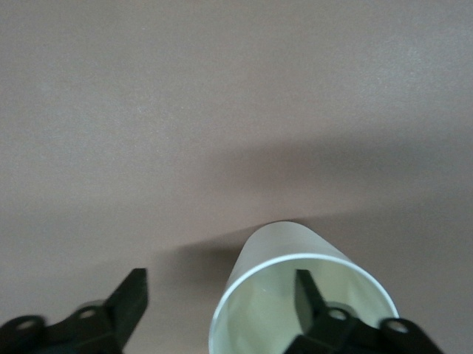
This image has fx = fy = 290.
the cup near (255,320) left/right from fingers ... 2.0cm to the right
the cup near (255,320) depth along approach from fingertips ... 0.6cm
